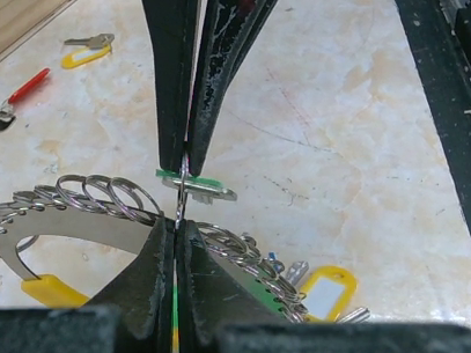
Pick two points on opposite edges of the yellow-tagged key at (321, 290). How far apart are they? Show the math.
True size ≈ 2.3 cm
Edges: (307, 279), (344, 307)
Size in the image = sqrt((344 - 307)^2 + (307 - 279)^2) = 46 px
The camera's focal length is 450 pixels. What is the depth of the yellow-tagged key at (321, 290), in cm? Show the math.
Distance = focal length * true size / size in the image = 450 * 2.3 / 46 = 22.5 cm
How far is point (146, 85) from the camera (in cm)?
37.8
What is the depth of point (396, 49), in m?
0.337
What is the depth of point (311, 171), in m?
0.287
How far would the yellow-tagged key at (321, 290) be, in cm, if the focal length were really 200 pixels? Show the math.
Distance = focal length * true size / size in the image = 200 * 2.3 / 46 = 10.0 cm
